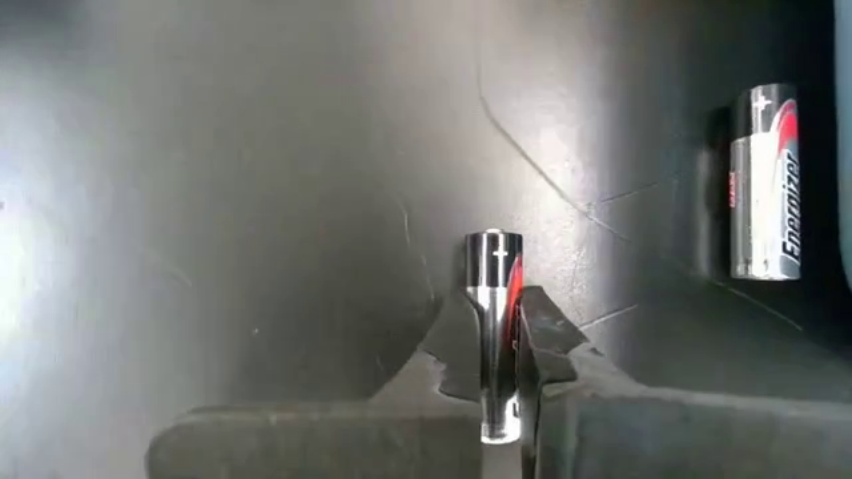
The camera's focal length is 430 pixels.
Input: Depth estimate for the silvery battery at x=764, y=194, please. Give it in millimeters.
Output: 106 millimeters or so.
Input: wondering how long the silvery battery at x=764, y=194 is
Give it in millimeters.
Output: Around 48 millimeters, longest side.
